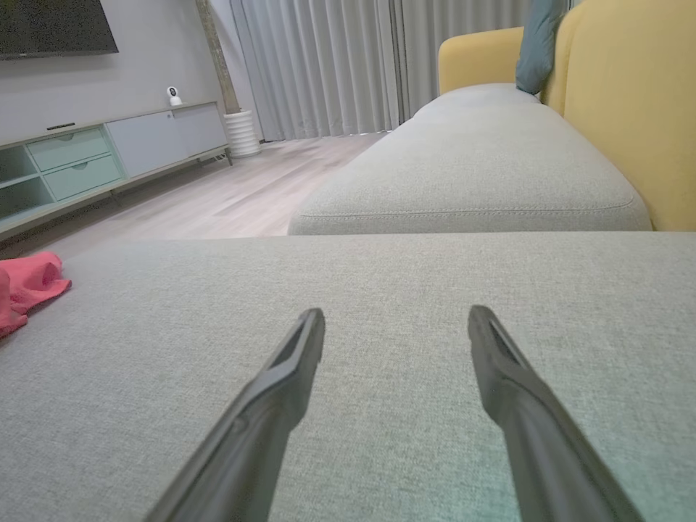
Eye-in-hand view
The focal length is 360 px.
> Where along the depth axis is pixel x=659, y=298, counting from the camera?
0.183 m
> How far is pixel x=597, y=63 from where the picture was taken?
0.818 m
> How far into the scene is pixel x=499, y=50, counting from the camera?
2.283 m
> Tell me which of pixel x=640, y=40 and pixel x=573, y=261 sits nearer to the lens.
pixel x=573, y=261
